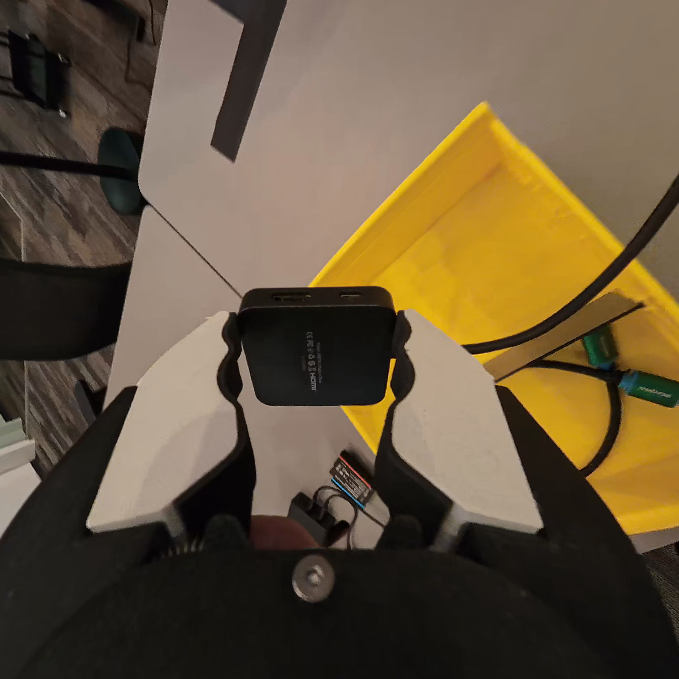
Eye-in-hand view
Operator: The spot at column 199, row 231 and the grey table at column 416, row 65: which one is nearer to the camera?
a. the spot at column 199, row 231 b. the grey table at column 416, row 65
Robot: b
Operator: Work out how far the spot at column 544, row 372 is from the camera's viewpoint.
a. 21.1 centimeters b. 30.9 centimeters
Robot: b
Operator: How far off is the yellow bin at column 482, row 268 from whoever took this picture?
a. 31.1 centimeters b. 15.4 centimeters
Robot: a
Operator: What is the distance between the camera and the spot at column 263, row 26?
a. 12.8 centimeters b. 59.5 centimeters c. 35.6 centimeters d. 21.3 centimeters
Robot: c
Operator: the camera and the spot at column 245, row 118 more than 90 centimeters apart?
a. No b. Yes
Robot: a
